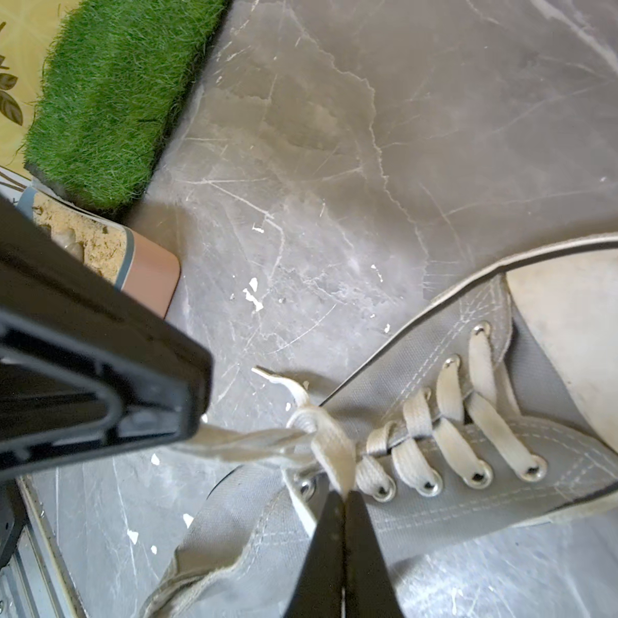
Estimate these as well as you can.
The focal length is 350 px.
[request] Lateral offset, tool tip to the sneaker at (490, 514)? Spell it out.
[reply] Five centimetres to the right.
